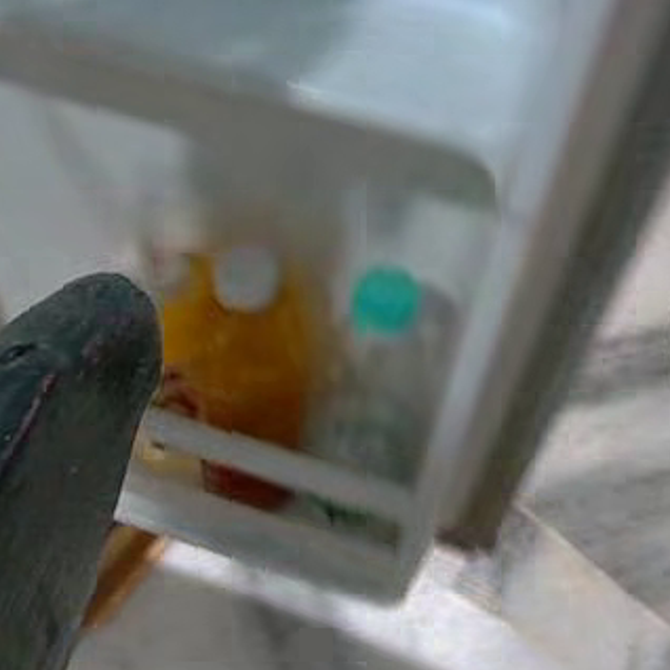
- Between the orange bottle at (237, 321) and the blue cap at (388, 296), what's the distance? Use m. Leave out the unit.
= 0.077
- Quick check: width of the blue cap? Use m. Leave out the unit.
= 0.030
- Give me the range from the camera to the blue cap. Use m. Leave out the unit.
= 0.372
